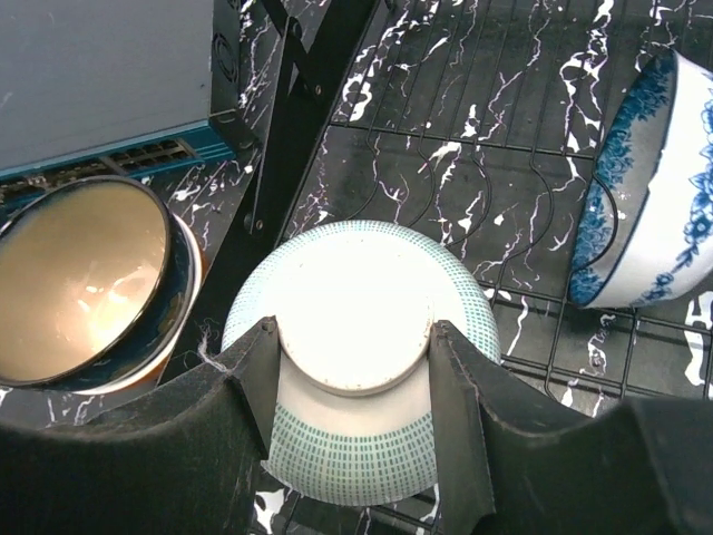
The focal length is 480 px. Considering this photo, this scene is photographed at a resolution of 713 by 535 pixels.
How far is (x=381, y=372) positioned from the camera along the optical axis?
13.7 cm

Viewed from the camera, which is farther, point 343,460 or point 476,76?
point 476,76

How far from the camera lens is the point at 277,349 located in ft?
0.441

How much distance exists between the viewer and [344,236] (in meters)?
0.163

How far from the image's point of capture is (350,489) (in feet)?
0.499

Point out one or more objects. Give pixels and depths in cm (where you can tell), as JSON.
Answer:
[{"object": "white bowl", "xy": [361, 323], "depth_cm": 14.4}, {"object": "blue-and-white patterned bowl", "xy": [677, 178], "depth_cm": 16.2}, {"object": "black wire dish rack", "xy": [443, 213]}]

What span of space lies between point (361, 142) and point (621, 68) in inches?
7.19

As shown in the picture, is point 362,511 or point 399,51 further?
point 399,51

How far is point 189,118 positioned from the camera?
0.342 metres

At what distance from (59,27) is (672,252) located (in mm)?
487

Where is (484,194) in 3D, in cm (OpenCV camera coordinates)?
(8.3, -4.7, 30.9)

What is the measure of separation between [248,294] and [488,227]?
7.06 inches

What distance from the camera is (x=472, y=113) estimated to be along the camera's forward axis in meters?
0.333

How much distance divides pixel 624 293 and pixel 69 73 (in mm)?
430

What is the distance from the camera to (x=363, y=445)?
146 millimetres

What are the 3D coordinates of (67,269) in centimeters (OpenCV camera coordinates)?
(-17.5, 0.1, 30.2)

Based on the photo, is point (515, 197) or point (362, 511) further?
point (515, 197)

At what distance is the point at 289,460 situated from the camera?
0.505ft
